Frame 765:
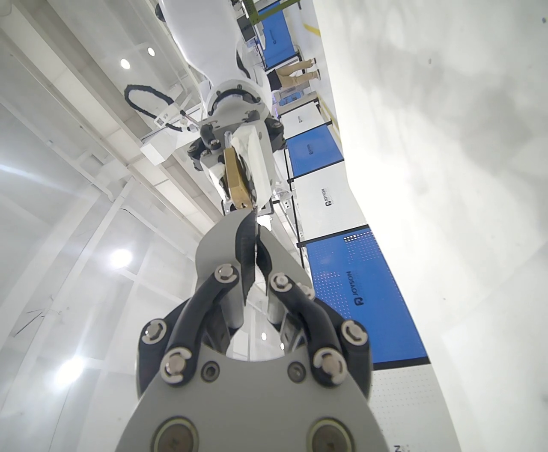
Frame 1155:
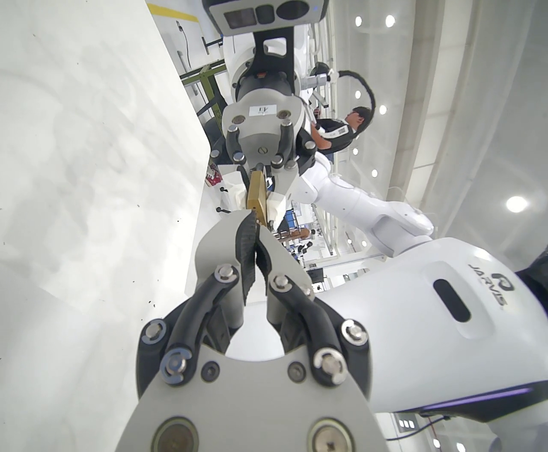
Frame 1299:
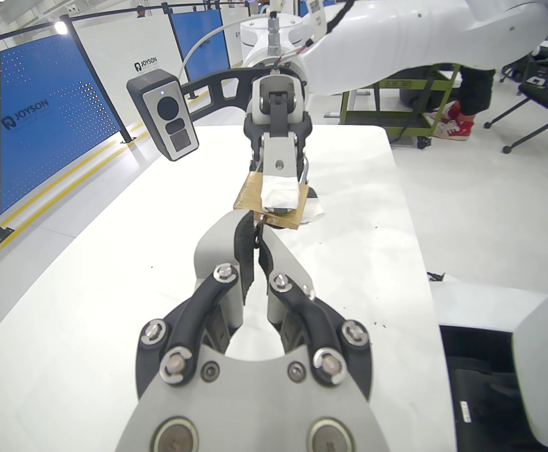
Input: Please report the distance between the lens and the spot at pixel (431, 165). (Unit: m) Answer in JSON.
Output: {"answer_m": 1.39}
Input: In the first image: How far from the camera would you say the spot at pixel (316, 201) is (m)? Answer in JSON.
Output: {"answer_m": 3.04}
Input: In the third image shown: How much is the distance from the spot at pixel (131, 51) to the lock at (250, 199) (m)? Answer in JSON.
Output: {"answer_m": 2.95}
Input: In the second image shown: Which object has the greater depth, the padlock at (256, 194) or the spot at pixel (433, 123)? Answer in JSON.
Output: {"answer": "spot at pixel (433, 123)"}
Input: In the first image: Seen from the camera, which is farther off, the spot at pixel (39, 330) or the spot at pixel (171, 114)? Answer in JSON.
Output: {"answer": "spot at pixel (39, 330)"}
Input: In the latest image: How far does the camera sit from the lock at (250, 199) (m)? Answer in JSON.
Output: {"answer_m": 0.13}
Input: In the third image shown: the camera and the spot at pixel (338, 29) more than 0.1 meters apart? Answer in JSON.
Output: {"answer": true}
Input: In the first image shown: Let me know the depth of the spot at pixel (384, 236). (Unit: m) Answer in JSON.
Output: {"answer_m": 0.46}
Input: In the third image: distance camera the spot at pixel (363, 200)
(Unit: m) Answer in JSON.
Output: {"answer_m": 0.36}
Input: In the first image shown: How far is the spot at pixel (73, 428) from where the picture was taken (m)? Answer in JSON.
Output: {"answer_m": 2.23}
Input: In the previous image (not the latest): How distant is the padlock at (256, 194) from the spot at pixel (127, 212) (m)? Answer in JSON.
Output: {"answer_m": 0.20}
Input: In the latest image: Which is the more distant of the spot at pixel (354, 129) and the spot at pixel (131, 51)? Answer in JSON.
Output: {"answer": "spot at pixel (131, 51)"}
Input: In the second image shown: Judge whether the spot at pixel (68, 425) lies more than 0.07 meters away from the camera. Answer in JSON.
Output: {"answer": true}
